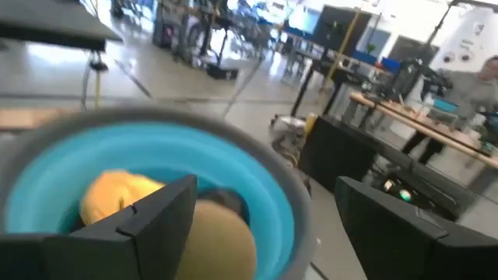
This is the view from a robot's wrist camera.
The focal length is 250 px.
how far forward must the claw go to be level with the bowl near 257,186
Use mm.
102 millimetres.
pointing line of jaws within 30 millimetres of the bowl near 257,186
No.
